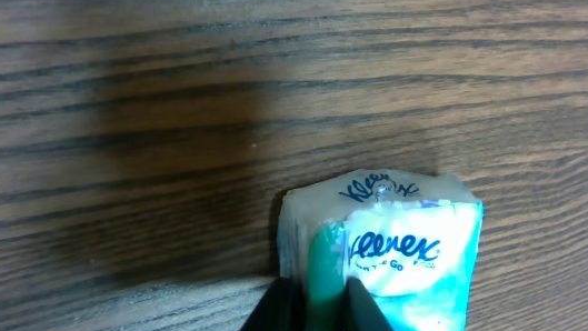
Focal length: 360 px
How far is point <506, 104> located from point <425, 174> (centimetres)? Return JSON.
Answer:
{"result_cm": 3.5}
Camera-to-point <208, 46> range (centimetres)? Return JSON.
Answer:
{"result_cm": 8.3}
Point <425, 174> — depth (centimetres)? Return JSON.
Answer:
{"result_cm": 10.4}
the depth at point <259, 118> (centimetres)? Return JSON.
Answer:
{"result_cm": 9.1}
Please compute the straight-line distance between point <148, 198> and point <398, 189>. Measure in centimetres. Return JSON.
Answer:
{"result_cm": 6.3}
Quick check: how far is point <354, 118> from point <259, 118> (centimetres)? Return JSON.
Answer:
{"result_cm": 2.6}
How far back from the lens is point <148, 198> (centimetres)? Return JSON.
Answer:
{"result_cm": 8.9}
Let me know whether point <354, 118> is farther from the camera than 5 cm. Return JSON.
Answer:
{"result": true}
